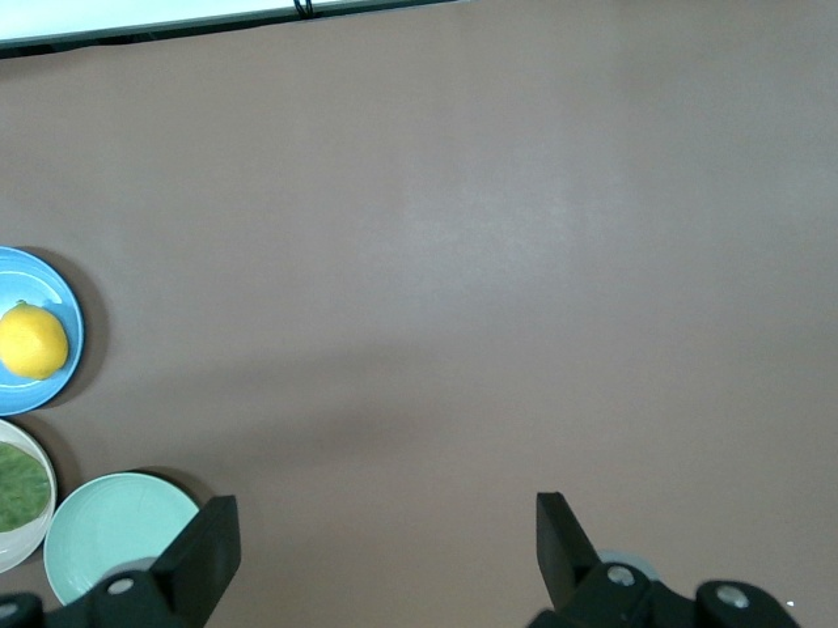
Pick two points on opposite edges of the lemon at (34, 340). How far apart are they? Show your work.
True span ≈ 8.3 cm
Endpoints: (34, 306), (34, 380)
Span in pixels = 380 - 306 = 74 px
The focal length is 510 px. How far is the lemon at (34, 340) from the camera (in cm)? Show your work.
Distance = focal length * true span / span in pixels = 510 * 8.3 / 74 = 57.2 cm
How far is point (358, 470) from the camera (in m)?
0.623
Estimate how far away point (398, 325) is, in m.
0.611
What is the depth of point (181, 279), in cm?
60.4
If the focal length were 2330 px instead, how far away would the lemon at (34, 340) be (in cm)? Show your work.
Distance = focal length * true span / span in pixels = 2330 * 8.3 / 74 = 261.3 cm
